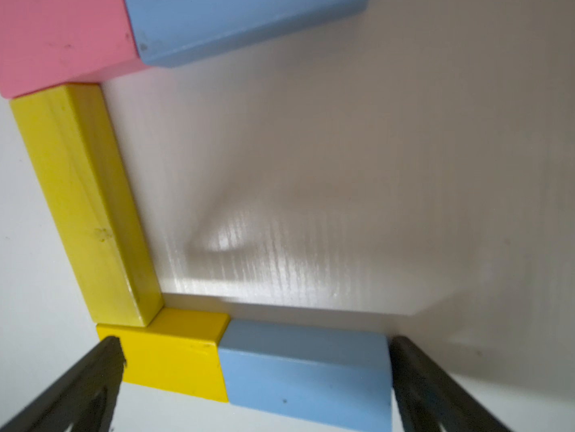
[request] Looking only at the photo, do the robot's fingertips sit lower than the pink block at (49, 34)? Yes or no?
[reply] Yes.
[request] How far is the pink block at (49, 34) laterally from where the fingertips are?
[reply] Left: 0.061 meters.
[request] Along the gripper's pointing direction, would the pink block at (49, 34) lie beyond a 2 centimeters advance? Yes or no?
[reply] Yes.
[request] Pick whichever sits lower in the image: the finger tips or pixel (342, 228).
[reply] The finger tips.
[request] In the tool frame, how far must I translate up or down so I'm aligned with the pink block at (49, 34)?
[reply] Up: 0.094 meters.
